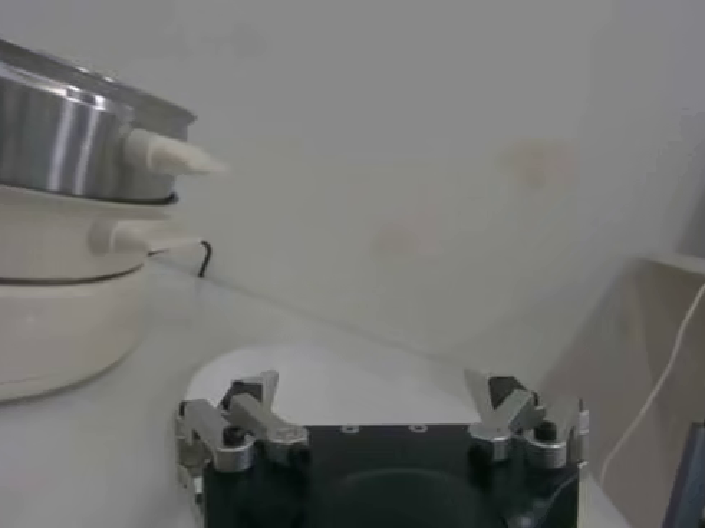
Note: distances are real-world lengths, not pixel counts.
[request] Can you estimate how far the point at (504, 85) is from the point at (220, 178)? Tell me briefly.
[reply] Looks like 17.1 inches.
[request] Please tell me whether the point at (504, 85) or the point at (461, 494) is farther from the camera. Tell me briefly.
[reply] Looks like the point at (504, 85).
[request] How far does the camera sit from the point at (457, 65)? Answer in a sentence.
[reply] The depth is 26.7 inches.
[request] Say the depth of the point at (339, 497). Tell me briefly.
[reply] Roughly 5.2 inches.
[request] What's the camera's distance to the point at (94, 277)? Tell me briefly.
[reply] Estimated at 12.6 inches.
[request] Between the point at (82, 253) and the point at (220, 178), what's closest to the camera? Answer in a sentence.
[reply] The point at (82, 253) is nearer.
